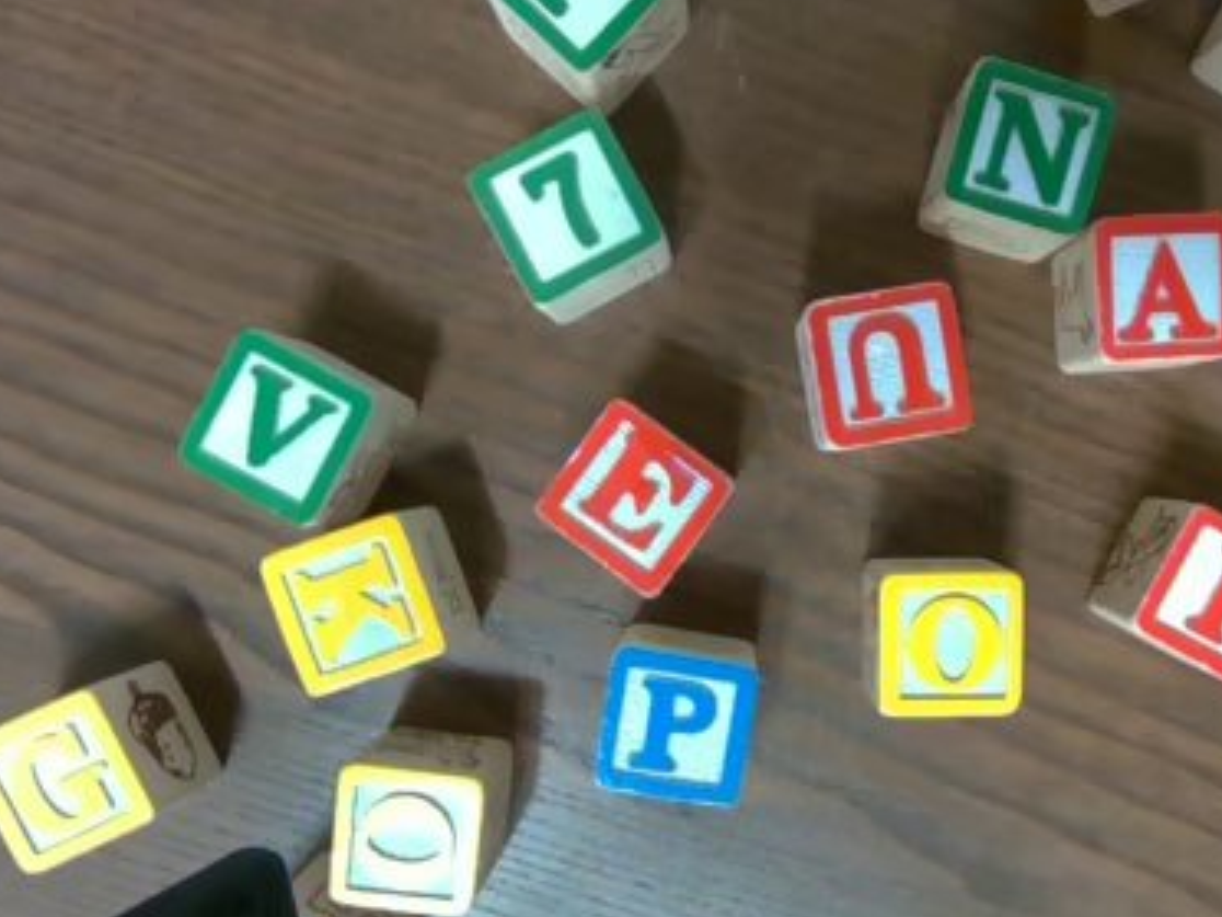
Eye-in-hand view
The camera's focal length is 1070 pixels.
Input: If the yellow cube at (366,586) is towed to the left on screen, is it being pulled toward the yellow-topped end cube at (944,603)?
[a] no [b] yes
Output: a
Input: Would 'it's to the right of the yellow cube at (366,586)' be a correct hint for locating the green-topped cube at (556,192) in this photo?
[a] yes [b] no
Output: a
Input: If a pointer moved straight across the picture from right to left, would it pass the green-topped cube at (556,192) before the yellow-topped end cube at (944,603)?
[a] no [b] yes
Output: a
